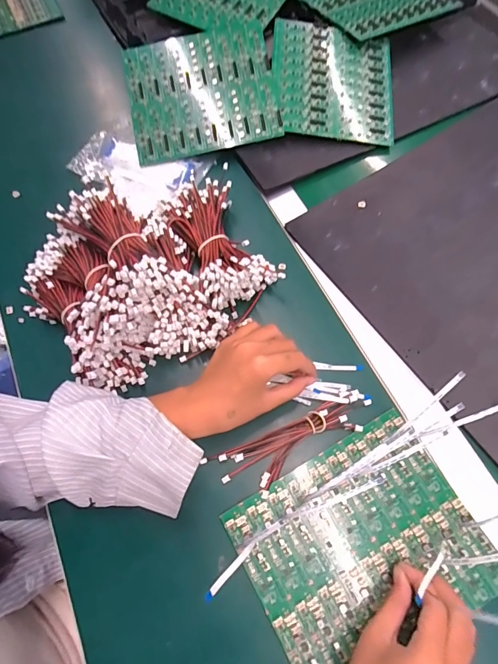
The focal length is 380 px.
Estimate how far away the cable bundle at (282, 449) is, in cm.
36.7
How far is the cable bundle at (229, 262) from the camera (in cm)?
44.4
